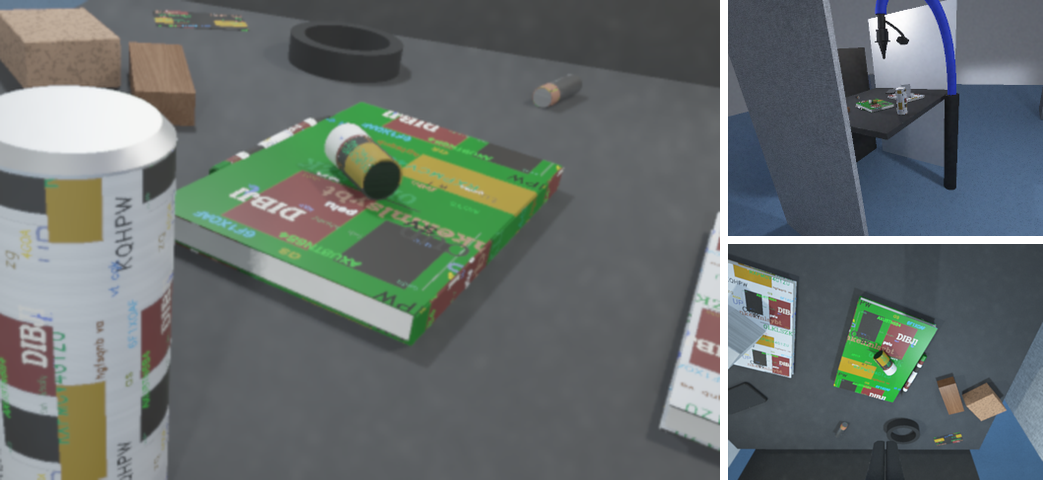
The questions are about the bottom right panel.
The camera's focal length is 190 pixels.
Between the pen @ 914,373 and the book @ 887,337, the nearer to the camera turns out to be the book.
In camera coordinates, the block @ 741,336 has a depth of 32.6 centimeters.
The camera's distance to the battery @ 884,362 comes out to 37.7 centimeters.
